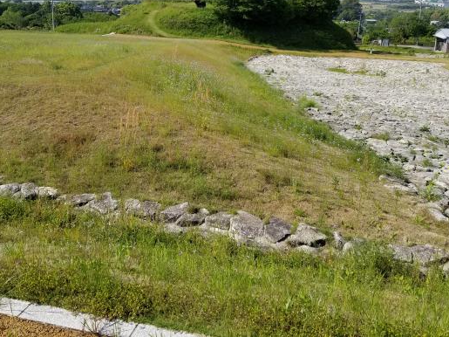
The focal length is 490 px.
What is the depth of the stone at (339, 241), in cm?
754.3
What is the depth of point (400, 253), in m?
7.11
